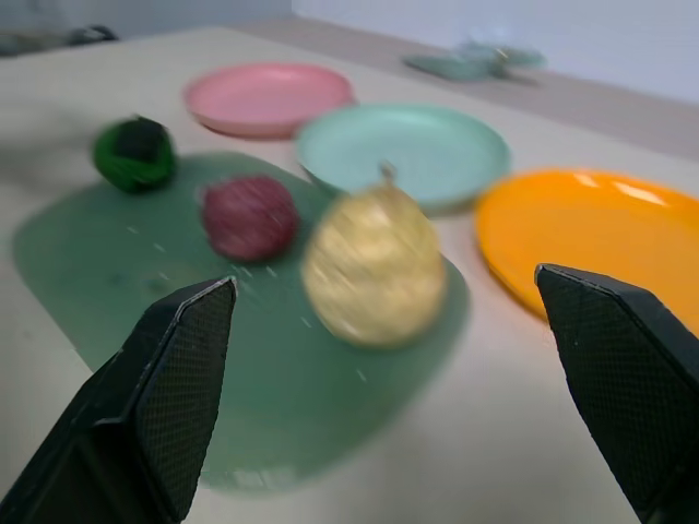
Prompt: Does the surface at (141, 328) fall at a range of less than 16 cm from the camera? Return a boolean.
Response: true

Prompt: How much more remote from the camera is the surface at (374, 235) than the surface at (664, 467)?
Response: Estimated 13.2 cm.

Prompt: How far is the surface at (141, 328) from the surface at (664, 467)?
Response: Roughly 8.2 cm.

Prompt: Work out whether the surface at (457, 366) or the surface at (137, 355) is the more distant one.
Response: The surface at (457, 366) is the more distant one.

